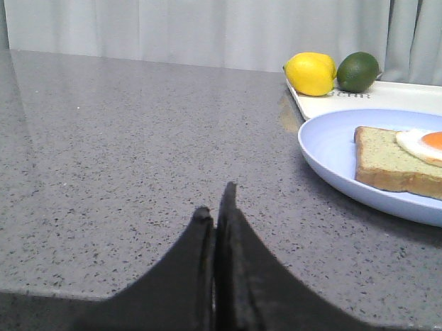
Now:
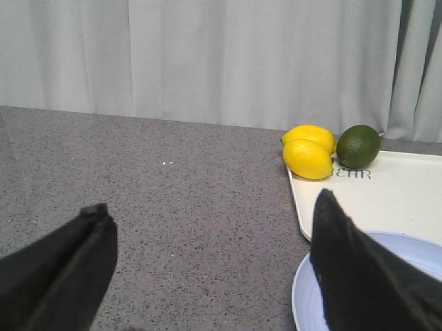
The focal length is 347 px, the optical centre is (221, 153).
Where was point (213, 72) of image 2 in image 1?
[218, 13]
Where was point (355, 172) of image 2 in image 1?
[355, 94]
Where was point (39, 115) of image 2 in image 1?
[49, 56]
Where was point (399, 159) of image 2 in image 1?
[396, 89]
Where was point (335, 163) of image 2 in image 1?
[335, 89]
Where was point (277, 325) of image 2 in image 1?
[284, 166]
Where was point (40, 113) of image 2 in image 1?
[50, 56]
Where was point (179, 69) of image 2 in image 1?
[184, 10]
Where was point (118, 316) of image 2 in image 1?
[134, 156]
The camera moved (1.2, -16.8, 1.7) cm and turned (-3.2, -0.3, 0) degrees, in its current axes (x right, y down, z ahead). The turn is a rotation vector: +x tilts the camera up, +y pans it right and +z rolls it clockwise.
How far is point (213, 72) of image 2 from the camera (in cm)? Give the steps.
Match in image 1: (218, 13)
Lens distortion: small
With the camera's turn undone = (218, 13) rotated by (3.2, 0.3, 0) degrees = (220, -10)
Parallax in y = -10 - 72 = -82 px
Pixels from centre = -10 - 153 = -163 px
Depth = (focal length · move down - pixels from centre · move ahead) / parallax = (347 · (-16.8) - (-163) · 1.7) / (-82) = (-5829.6 - (-277.1)) / (-82) = -5552.5 / (-82) = 67.7 cm
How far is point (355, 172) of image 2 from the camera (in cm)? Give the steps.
Match in image 1: (355, 94)
Lens distortion: small
With the camera's turn undone = (355, 94) rotated by (3.2, 0.3, 0) degrees = (359, 74)
Parallax in y = 74 - 172 = -98 px
Pixels from centre = 74 - 153 = -79 px
Depth = (focal length · move down - pixels from centre · move ahead) / parallax = (347 · (-16.8) - (-79) · 1.7) / (-98) = (-5829.6 - (-134.3)) / (-98) = -5695.3 / (-98) = 58.1 cm
